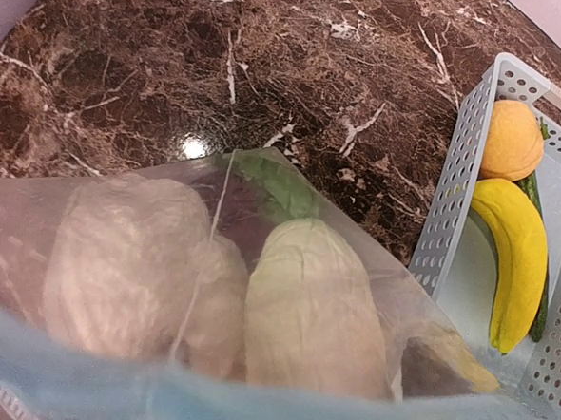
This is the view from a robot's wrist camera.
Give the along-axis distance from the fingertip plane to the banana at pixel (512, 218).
13.2cm ahead.
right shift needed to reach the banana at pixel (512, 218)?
Yes.
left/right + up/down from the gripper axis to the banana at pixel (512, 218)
Move the gripper 17.5cm to the right and 2.8cm down.
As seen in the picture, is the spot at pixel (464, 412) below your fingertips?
Yes.
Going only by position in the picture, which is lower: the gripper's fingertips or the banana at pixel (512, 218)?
The gripper's fingertips are lower in the picture.
